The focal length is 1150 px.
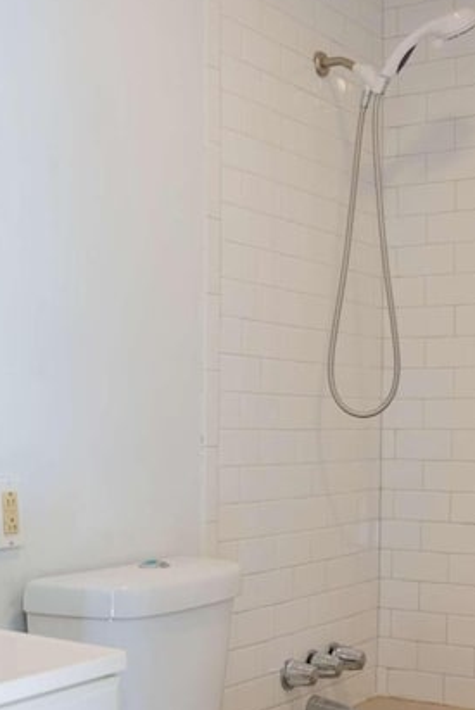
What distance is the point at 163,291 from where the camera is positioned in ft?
7.78

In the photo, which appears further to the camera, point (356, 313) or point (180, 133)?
point (356, 313)

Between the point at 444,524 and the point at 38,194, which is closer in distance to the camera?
the point at 38,194

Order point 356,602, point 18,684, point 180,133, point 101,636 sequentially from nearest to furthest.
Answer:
point 18,684 < point 101,636 < point 180,133 < point 356,602

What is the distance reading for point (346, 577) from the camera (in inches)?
118

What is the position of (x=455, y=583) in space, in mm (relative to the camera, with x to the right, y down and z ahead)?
(582, 611, 3059)

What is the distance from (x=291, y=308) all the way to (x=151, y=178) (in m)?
0.59

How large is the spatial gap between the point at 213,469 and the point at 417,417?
0.87 meters

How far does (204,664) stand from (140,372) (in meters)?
0.61

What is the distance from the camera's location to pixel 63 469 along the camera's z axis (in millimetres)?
2082

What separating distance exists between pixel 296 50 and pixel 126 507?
1262 millimetres

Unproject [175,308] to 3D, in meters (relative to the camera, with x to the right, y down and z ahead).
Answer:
(-0.13, -0.09, 2.40)

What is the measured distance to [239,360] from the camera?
102 inches

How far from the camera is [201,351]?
8.11 feet

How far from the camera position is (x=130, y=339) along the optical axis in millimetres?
2274

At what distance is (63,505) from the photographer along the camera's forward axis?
208 centimetres

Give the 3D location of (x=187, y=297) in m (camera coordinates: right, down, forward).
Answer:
(-0.11, -0.12, 2.44)

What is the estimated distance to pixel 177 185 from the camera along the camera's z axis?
95.8 inches

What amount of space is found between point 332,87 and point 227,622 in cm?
153

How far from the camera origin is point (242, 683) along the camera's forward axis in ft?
8.26

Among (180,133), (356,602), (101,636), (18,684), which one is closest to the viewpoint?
(18,684)

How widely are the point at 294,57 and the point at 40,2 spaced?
91 cm
